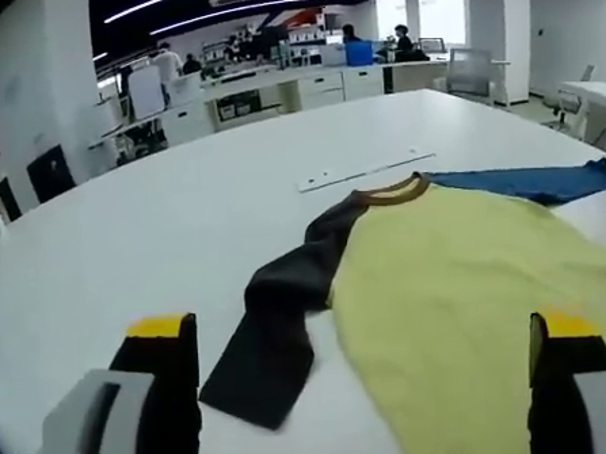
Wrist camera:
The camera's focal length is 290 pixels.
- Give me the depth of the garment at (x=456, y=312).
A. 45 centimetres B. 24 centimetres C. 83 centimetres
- B
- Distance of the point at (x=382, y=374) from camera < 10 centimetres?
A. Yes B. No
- B
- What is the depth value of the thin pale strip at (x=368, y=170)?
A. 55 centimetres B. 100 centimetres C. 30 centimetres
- A
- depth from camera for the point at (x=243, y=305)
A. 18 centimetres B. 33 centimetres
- B
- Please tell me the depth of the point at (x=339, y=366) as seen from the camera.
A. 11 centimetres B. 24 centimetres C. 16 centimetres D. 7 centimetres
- B
